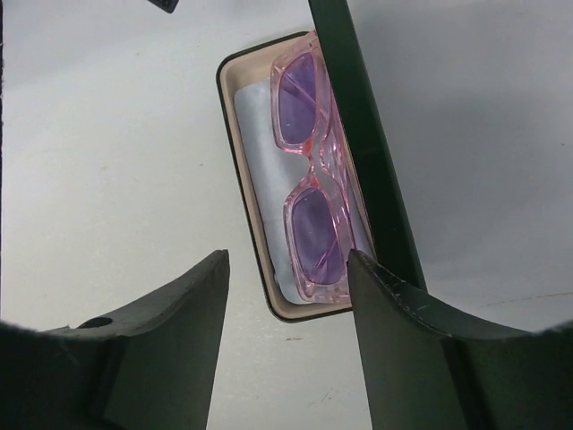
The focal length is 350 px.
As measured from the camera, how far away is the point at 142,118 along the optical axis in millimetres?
244

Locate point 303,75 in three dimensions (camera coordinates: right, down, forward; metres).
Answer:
(0.007, -0.077, 0.190)

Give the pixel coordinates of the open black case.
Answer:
(242, 170)

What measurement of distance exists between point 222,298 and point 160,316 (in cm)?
5.7

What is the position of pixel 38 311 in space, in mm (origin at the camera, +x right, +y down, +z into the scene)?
(-191, 71, 262)

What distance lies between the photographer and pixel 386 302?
0.298 feet

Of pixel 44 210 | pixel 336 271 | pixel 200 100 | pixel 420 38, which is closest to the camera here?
pixel 336 271

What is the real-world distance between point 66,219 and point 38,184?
0.127 feet

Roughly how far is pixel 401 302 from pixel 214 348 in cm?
6.8

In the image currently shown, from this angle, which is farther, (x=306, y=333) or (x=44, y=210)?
(x=44, y=210)

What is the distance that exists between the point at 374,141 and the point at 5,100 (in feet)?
0.995

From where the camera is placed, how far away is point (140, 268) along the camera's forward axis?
24.1 cm

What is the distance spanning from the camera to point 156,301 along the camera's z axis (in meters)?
0.090

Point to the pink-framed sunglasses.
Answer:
(313,224)

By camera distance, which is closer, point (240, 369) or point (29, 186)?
point (240, 369)

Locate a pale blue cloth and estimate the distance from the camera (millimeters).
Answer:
(260, 178), 218 millimeters

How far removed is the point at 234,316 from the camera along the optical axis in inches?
8.80

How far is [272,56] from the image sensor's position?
0.703 ft

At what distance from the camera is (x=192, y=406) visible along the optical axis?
3.75 inches

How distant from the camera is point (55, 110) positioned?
0.263m
